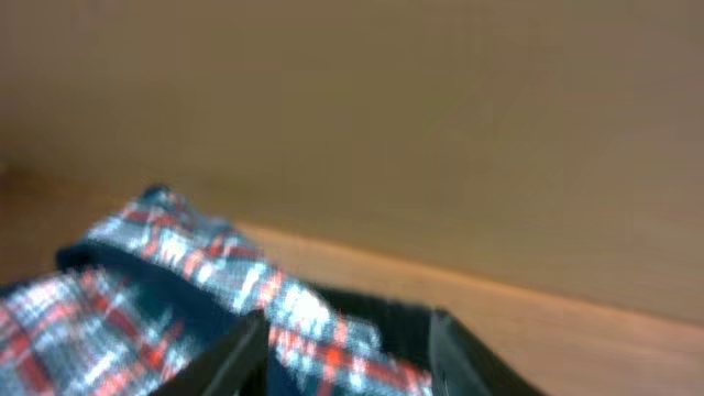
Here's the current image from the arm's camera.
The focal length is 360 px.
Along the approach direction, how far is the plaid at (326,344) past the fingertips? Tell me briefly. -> About 7 cm.
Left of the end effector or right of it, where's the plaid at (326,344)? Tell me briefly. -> From what I can see, left.
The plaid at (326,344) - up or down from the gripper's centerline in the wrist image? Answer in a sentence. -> Shift down.
